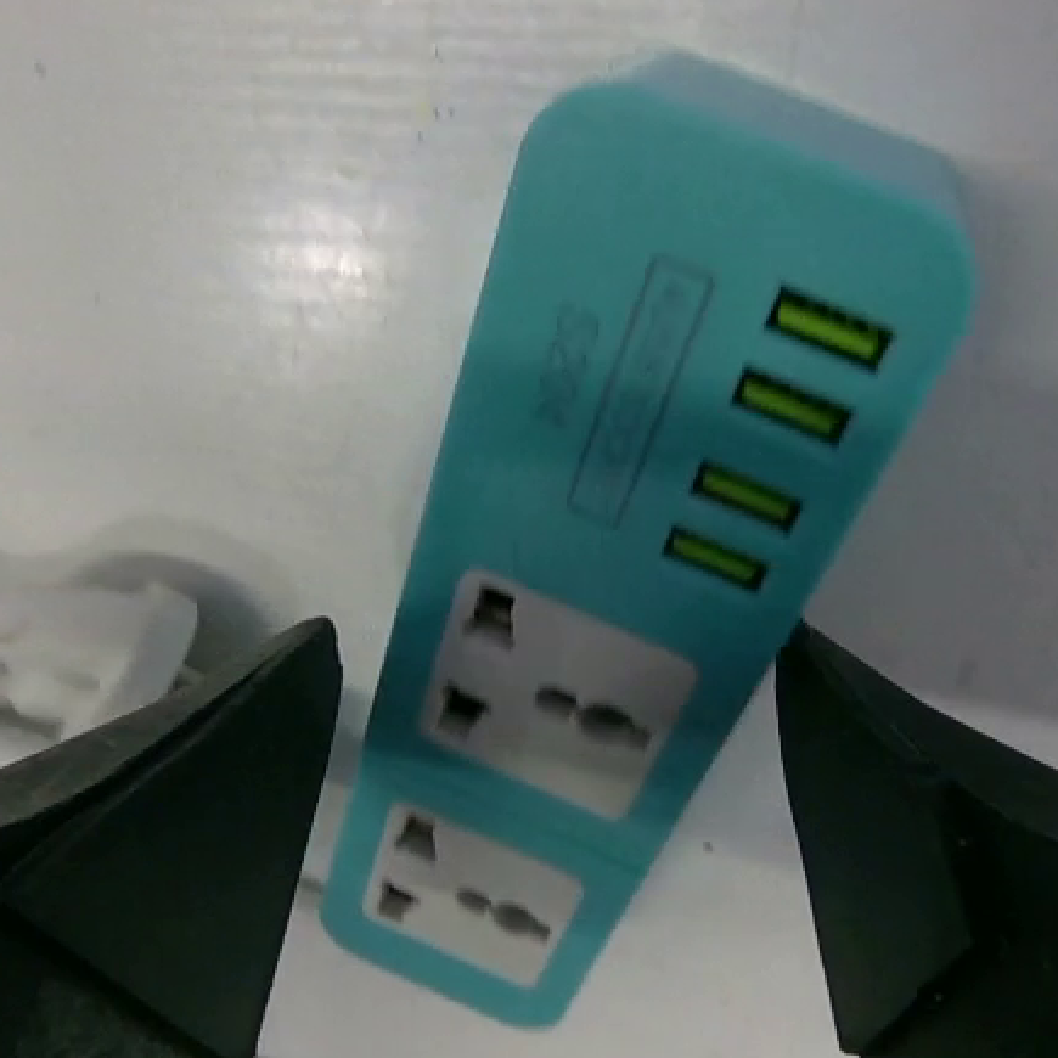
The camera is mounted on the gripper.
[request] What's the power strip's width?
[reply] 0.047 m or so.
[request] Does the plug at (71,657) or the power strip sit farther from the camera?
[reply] The plug lies farther out.
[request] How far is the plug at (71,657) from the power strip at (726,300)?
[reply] My estimate is 0.128 m.
